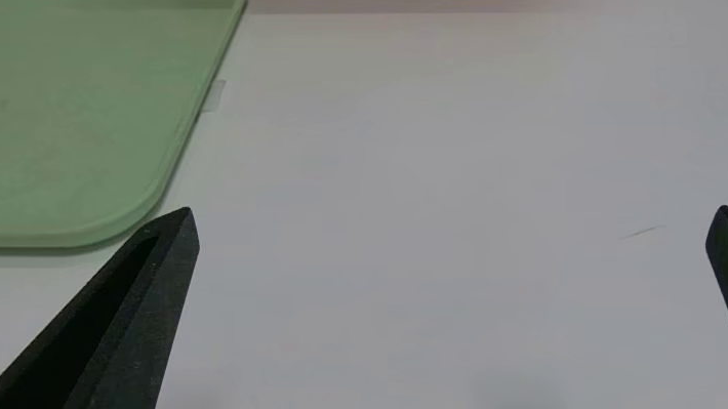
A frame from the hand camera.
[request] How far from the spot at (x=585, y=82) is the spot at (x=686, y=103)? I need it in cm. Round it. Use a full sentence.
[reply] Measured point to point, the spot at (x=686, y=103) and the spot at (x=585, y=82) are 5 cm apart.
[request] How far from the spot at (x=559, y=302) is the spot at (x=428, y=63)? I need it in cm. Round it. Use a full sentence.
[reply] Measured point to point, the spot at (x=428, y=63) and the spot at (x=559, y=302) are 18 cm apart.
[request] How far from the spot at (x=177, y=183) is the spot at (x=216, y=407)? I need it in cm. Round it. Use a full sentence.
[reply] Measured point to point, the spot at (x=216, y=407) and the spot at (x=177, y=183) are 12 cm apart.
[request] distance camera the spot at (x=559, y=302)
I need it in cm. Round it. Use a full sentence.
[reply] Seen from the camera, the spot at (x=559, y=302) lies at a depth of 24 cm.
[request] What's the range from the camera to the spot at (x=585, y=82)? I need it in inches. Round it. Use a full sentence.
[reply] In camera coordinates, the spot at (x=585, y=82) has a depth of 14 in.
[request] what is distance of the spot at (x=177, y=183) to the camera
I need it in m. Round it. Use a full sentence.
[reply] The spot at (x=177, y=183) has a depth from the camera of 0.30 m.
